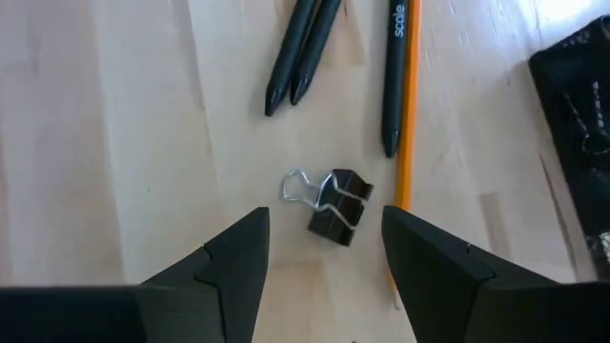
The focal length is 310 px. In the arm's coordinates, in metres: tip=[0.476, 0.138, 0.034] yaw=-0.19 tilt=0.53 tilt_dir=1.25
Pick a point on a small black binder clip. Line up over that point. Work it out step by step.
Small black binder clip: at (335, 207)
Spot straight below the gripper: (321, 223)
Gap right in the image ≈ 0.007 m
Gap up in the image ≈ 0.008 m
Image right, in the arm's axes = (cos(yaw), sin(yaw)) = (cos(-0.19), sin(-0.19)) = (0.982, -0.189)
Image up, in the arm's axes = (-sin(yaw), cos(yaw)) = (0.189, 0.982)
Move = gap right * image right + gap up * image up = 0.007 * (0.982, -0.189) + 0.008 * (0.189, 0.982) = (0.008, 0.007) m
New position = tip + move = (0.476, 0.138) + (0.008, 0.007) = (0.484, 0.145) m
Distance to move = sqrt(0.008^2 + 0.007^2) = 0.011 m
Lined up before moving (within 0.02 m)? 0.011 < 0.02, so yes
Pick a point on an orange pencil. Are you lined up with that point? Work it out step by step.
Orange pencil: at (409, 114)
Spot straight below the gripper: (321, 223)
Gap right in the image ≈ 0.047 m
Gap up in the image ≈ 0.056 m
Image right, in the arm's axes = (cos(yaw), sin(yaw)) = (cos(-0.19), sin(-0.19)) = (0.982, -0.189)
Image up, in the arm's axes = (-sin(yaw), cos(yaw)) = (0.189, 0.982)
Move = gap right * image right + gap up * image up = 0.047 * (0.982, -0.189) + 0.056 * (0.189, 0.982) = (0.057, 0.046) m
New position = tip + move = (0.476, 0.138) + (0.057, 0.046) = (0.533, 0.184) m
Distance to move = sqrt(0.057^2 + 0.046^2) = 0.073 m
Lined up (within 0.02 m)? 0.073 >= 0.02, so no
